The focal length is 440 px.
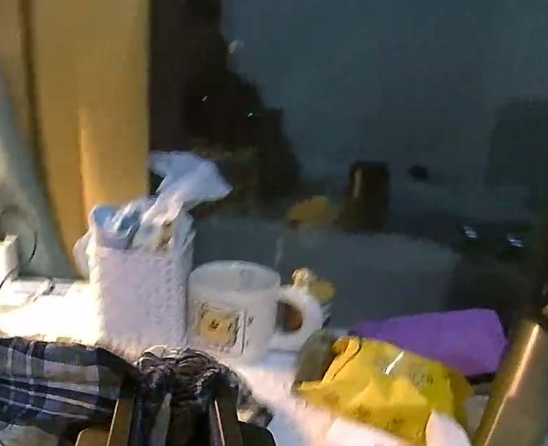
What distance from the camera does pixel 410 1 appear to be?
0.580 meters

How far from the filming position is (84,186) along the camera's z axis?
1.539 ft

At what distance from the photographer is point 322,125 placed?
2.055ft

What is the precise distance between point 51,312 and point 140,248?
0.164 meters

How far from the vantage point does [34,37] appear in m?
0.423

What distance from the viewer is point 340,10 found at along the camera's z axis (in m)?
0.584

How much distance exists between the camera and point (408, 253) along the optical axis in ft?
2.281

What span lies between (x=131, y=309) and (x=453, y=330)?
362mm

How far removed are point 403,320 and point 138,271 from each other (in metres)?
0.307

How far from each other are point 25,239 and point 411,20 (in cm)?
63.2

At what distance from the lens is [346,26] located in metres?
0.591

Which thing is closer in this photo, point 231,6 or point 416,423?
point 416,423

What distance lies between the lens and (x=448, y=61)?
611 millimetres

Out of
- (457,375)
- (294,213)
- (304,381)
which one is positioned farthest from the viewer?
(294,213)

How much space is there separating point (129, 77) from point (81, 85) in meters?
0.052

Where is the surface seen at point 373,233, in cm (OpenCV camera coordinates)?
(15.9, 1.4, 67.9)

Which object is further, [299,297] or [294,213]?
[294,213]

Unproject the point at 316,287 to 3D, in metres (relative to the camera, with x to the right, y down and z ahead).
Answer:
(0.045, 0.066, 0.458)

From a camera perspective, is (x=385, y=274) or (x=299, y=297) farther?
(x=385, y=274)

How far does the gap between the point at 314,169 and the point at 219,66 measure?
0.661ft

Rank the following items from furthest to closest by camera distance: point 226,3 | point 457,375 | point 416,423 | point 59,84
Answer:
point 226,3, point 59,84, point 457,375, point 416,423

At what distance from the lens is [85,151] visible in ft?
1.464

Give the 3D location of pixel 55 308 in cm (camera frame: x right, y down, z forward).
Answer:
(-25.9, 10.0, 46.6)
